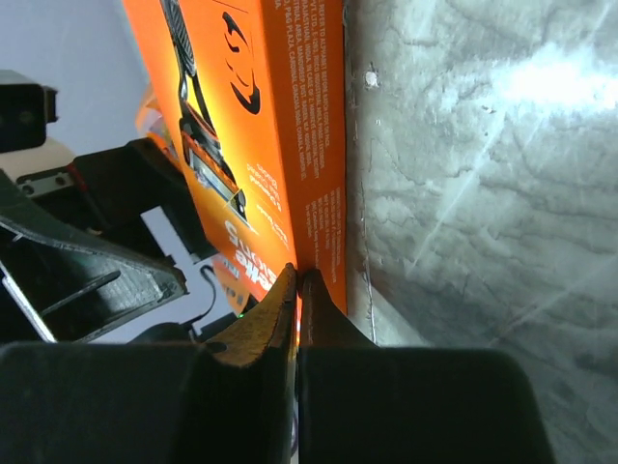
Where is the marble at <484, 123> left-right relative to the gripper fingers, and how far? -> 3.7 centimeters right, more or less.
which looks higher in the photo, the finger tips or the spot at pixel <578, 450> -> The finger tips are higher in the photo.
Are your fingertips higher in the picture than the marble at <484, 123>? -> No.
